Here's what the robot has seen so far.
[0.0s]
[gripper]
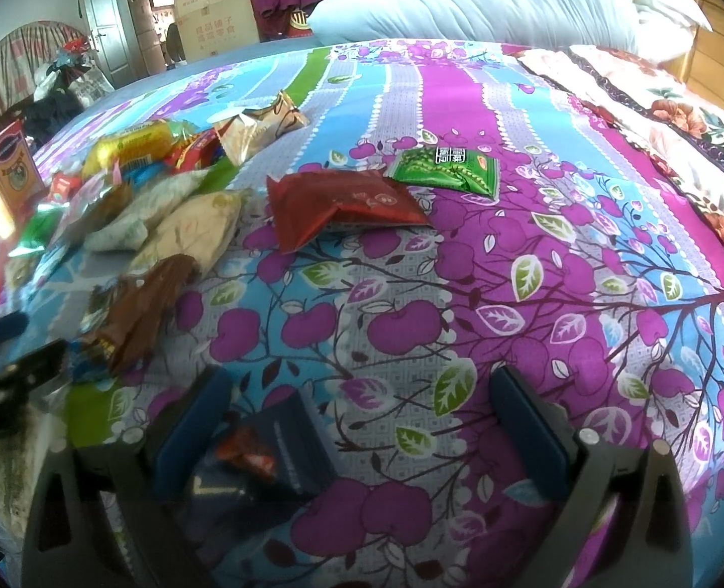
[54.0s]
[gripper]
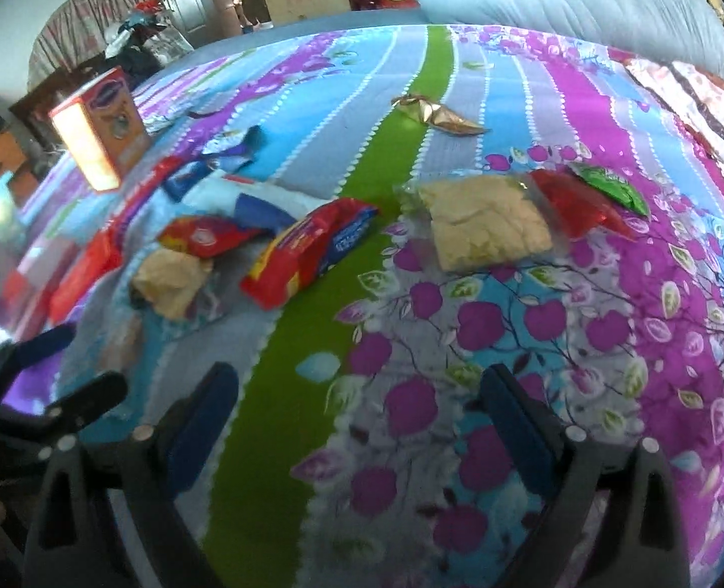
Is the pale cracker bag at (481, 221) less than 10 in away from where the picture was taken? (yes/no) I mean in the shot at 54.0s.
yes
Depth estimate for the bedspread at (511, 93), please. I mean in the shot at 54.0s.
It's 10.0 in away.
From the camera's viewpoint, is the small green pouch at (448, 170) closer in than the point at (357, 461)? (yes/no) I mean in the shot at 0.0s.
no
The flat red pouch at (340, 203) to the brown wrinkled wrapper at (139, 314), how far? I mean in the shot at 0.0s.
~4.1 in
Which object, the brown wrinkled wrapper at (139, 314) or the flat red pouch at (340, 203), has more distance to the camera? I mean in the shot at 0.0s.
The flat red pouch, by depth.
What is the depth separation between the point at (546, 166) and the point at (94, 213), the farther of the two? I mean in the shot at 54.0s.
Roughly 2.6 in.
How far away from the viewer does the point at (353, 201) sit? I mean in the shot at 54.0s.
6.2 in.
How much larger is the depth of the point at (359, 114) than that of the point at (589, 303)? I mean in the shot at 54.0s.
Looks like 5.2 in.
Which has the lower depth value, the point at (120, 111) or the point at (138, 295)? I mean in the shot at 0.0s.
Closer: the point at (138, 295)
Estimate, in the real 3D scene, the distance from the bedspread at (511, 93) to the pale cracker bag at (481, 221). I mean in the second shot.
About 9.3 in.
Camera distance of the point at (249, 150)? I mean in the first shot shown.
The camera is 8.5 in from the point at (249, 150).
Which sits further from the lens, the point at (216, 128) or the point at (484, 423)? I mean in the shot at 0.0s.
the point at (216, 128)
